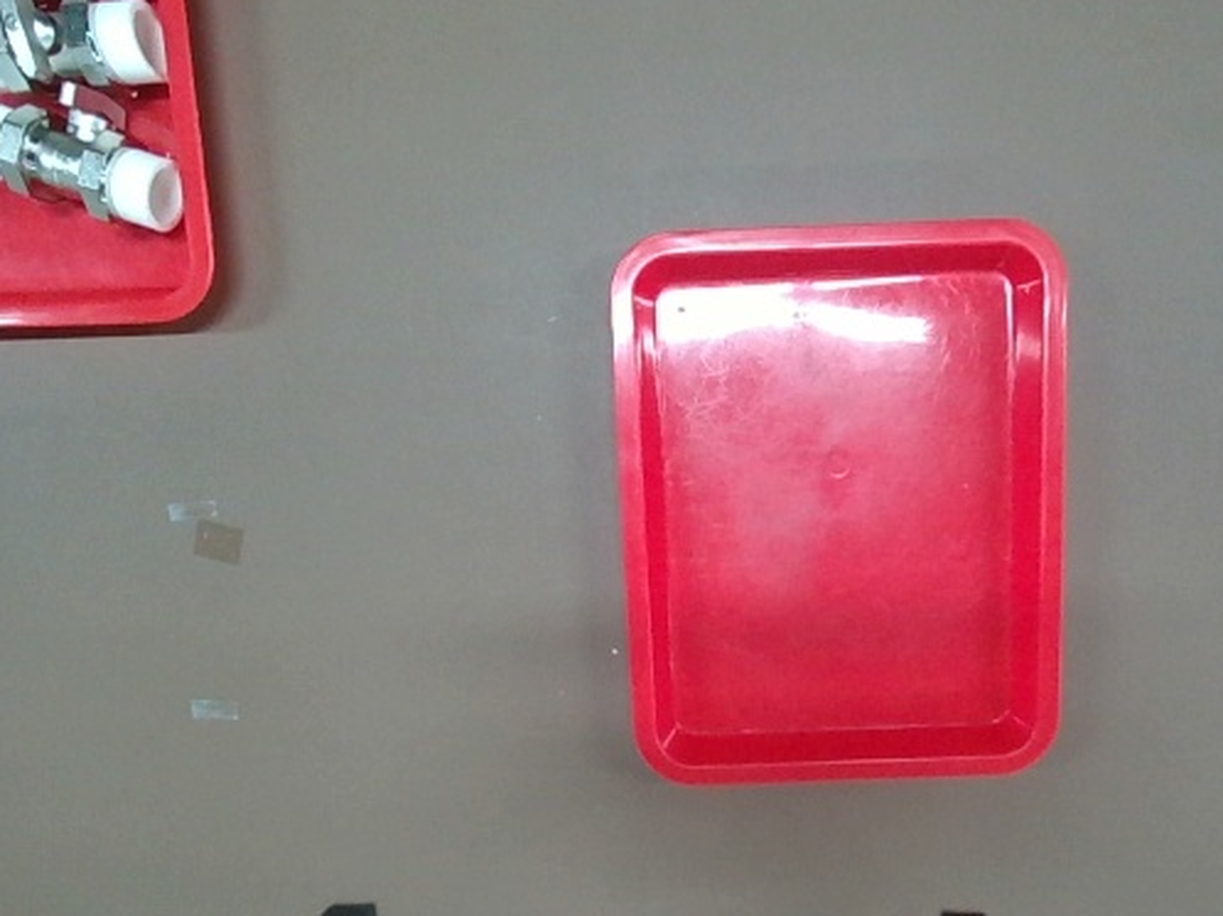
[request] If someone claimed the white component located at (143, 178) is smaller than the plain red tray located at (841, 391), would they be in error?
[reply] no
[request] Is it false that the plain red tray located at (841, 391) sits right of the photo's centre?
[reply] no
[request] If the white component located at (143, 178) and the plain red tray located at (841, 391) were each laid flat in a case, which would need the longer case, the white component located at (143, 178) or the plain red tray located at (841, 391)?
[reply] the plain red tray
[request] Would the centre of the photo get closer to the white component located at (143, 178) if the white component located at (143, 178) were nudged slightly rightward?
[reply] yes
